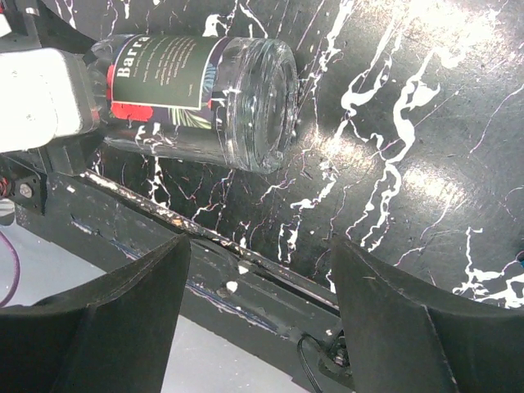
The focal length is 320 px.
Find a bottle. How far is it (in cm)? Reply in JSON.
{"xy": [211, 100], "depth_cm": 19.7}
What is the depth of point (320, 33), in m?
0.242
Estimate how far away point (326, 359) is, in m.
0.363
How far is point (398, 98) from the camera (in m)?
0.241
